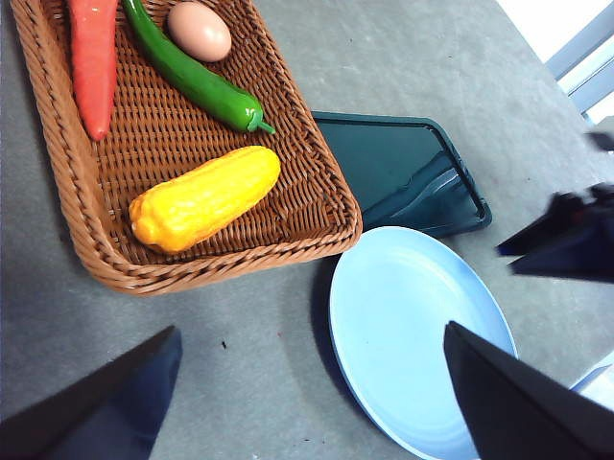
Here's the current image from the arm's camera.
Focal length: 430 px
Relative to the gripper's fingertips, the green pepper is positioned 101 mm to the left, 63 mm up and 277 mm forward.
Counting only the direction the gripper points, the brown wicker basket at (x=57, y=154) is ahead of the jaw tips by 134 mm.
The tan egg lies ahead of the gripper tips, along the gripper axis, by 313 mm.
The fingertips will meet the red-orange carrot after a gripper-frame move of 157 mm to the left, 78 mm up and 229 mm forward.
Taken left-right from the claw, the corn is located 71 mm to the left.
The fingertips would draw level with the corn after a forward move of 162 mm.
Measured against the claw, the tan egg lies left.
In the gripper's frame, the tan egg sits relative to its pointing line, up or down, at 101 mm up.
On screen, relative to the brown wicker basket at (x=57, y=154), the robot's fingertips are lower.
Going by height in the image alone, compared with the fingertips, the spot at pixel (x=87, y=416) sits lower.
